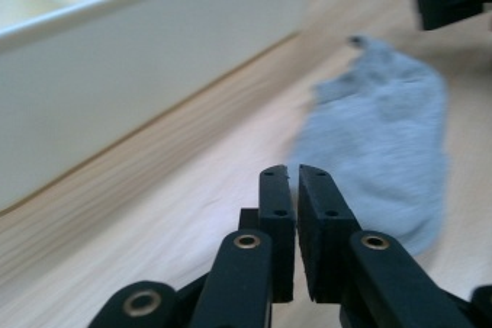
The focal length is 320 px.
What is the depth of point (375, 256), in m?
0.065
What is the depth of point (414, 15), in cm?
31.6
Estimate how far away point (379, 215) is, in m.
0.147
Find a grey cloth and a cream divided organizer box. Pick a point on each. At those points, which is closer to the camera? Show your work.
Grey cloth: at (370, 135), depth ≈ 18.0 cm
Cream divided organizer box: at (71, 76), depth ≈ 13.5 cm
Depths: 13.5 < 18.0
Answer: cream divided organizer box
